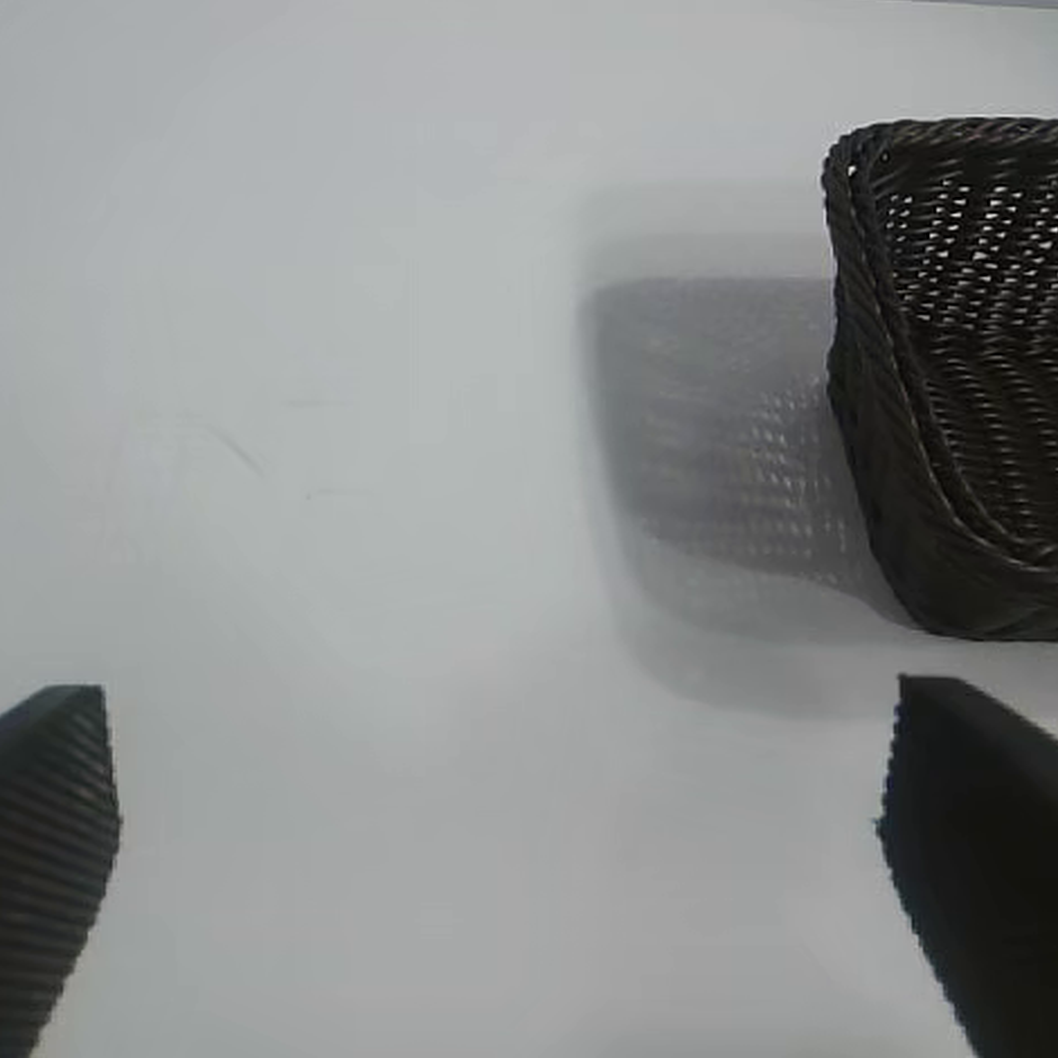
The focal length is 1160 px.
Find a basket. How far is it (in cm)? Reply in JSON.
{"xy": [1025, 354], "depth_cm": 49.1}
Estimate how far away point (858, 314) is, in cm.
38.7
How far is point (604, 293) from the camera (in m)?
0.505
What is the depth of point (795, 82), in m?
0.607
